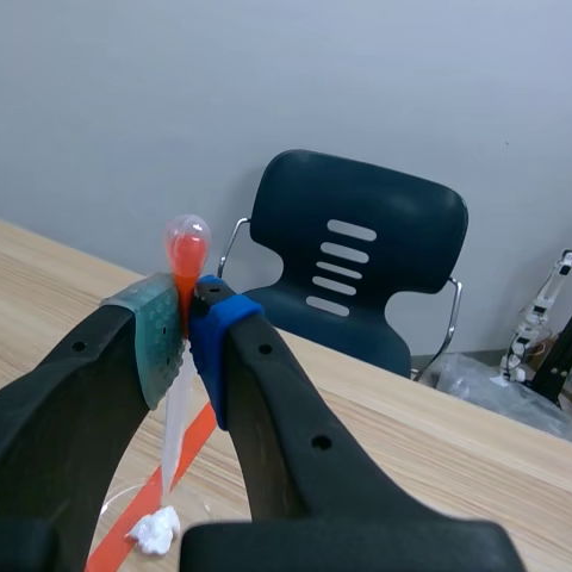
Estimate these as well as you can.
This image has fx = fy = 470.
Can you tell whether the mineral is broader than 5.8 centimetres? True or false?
false

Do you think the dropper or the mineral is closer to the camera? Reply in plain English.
The dropper is closest.

